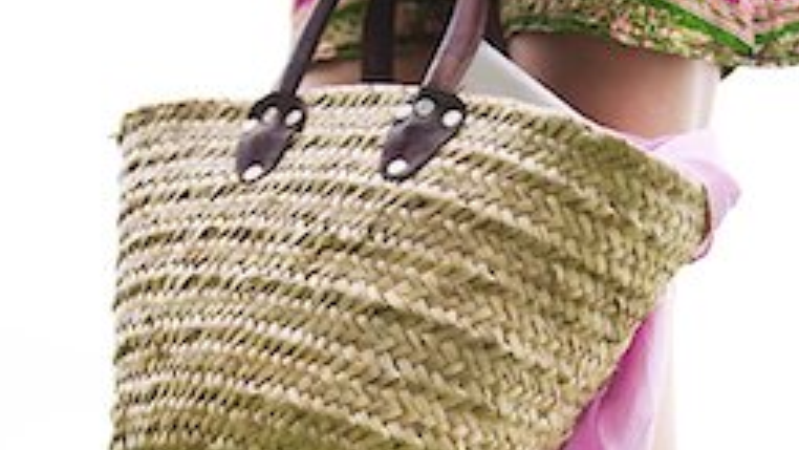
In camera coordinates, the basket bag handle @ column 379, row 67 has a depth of 218 cm.
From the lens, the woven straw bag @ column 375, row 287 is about 194 cm away.
